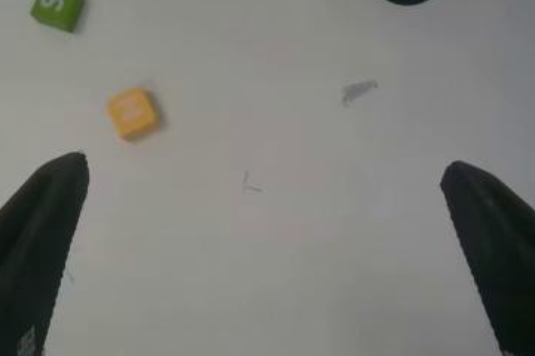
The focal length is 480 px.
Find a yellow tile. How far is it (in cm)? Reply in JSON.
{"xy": [133, 113], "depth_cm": 34.5}
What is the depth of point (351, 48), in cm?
36.0
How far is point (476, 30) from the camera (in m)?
0.36
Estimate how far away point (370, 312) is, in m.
0.34
